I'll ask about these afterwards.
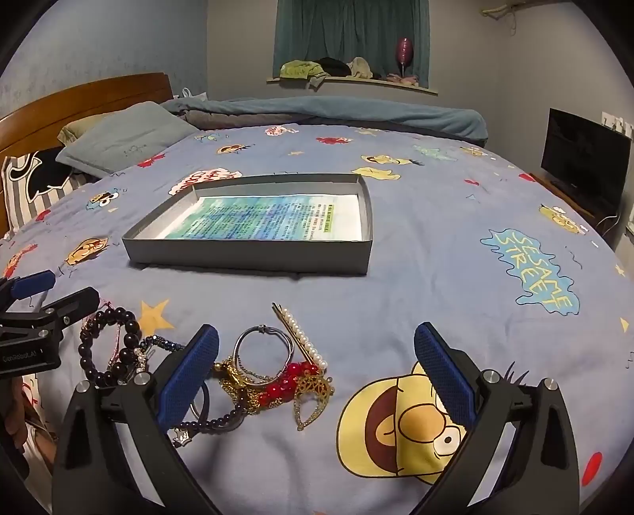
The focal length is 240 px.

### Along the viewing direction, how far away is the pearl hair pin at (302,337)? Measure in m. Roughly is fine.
0.16 meters

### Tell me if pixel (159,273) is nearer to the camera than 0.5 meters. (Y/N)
Y

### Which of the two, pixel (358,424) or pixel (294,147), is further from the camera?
pixel (294,147)

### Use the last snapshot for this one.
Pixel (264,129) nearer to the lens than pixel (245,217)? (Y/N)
N

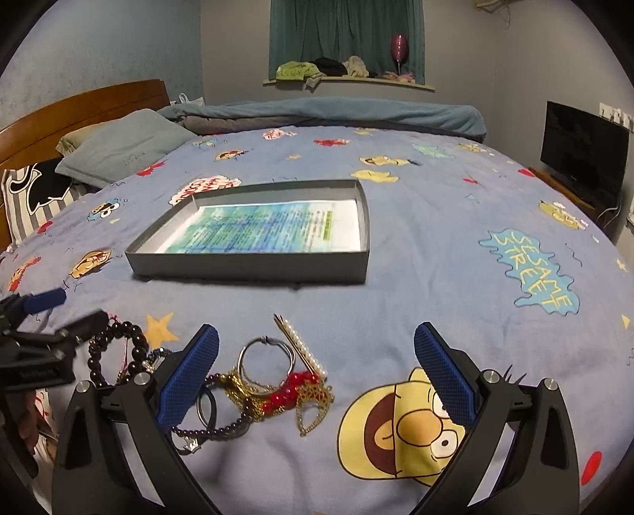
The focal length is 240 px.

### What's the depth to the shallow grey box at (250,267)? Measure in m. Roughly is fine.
0.22 meters

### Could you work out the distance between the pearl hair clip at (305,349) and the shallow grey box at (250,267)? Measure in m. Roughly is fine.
0.10 meters

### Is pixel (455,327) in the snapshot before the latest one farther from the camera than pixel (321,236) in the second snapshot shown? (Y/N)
N

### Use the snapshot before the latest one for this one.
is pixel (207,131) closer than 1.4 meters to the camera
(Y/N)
Y

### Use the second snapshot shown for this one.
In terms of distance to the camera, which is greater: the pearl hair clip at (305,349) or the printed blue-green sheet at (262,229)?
the printed blue-green sheet

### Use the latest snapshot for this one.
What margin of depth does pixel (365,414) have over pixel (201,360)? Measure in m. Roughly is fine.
0.05 meters

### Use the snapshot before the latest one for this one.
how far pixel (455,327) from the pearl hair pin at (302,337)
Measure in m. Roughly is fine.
0.12 meters

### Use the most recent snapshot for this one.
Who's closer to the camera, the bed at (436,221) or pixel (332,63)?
the bed at (436,221)

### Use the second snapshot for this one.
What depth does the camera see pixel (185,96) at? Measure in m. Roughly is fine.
1.57 meters

